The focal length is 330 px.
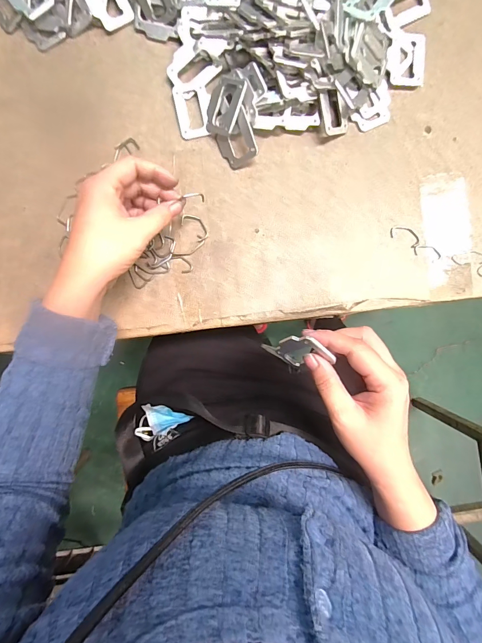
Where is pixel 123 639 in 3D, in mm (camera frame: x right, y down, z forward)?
(-50, 135, 139)

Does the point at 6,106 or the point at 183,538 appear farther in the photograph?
the point at 6,106

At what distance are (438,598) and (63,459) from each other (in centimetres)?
32.3

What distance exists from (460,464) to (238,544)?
1.20 metres

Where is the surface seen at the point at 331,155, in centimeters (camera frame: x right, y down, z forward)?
(9.7, -17.7, 35.1)

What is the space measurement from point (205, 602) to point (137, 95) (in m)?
0.43

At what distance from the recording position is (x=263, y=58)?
1.061 feet

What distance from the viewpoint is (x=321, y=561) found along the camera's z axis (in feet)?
0.56

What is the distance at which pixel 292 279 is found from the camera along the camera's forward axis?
0.35 m

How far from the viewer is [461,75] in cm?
35.1

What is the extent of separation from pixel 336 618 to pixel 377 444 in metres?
0.12

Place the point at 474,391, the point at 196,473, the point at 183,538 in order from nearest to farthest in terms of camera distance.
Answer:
1. the point at 183,538
2. the point at 196,473
3. the point at 474,391

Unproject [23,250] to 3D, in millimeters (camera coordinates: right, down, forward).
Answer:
(-232, -76, 351)

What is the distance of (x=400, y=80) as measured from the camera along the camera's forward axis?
13.56 inches

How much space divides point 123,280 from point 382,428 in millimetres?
285

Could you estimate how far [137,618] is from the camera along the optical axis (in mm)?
146

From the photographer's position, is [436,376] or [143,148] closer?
[143,148]

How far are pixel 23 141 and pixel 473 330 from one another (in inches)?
53.25

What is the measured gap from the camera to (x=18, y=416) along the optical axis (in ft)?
0.84

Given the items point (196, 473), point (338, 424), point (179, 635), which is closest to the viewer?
point (179, 635)

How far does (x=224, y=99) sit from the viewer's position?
0.34 meters

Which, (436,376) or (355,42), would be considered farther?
(436,376)

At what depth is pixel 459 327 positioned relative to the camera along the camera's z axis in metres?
1.19
